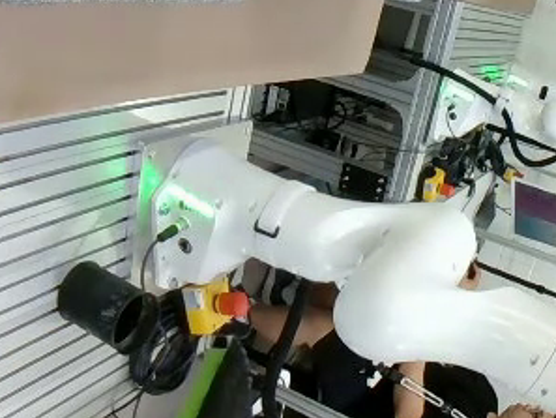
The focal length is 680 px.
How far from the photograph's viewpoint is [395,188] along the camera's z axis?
1.930 meters

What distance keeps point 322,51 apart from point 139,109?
24.2 cm

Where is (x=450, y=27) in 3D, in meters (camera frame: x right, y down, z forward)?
(0.473, -0.511, 1.811)

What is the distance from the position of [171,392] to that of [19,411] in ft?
1.064

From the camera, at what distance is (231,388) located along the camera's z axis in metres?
0.134

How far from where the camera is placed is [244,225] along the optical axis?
0.857m

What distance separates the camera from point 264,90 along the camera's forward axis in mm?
2158

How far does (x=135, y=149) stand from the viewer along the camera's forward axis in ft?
2.739

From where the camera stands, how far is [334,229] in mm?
821

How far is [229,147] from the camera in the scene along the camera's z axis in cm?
98.4

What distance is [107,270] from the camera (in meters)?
0.870

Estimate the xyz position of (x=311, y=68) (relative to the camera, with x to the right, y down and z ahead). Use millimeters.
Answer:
(40, -176, 840)

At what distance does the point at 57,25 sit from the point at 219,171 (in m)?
0.433

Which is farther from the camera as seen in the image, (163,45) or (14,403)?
(14,403)

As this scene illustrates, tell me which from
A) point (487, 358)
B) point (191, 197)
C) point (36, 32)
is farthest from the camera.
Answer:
point (191, 197)

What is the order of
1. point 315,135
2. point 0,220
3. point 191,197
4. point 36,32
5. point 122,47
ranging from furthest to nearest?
1. point 315,135
2. point 191,197
3. point 0,220
4. point 122,47
5. point 36,32

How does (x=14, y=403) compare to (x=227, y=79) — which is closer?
(x=227, y=79)

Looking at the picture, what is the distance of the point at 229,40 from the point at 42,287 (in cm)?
36.3

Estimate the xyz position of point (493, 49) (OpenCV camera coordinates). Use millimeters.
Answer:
(746, -563, 2254)

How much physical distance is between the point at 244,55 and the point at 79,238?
30.1 cm

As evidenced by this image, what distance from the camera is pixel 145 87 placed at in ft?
1.951

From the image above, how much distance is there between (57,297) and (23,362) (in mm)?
92
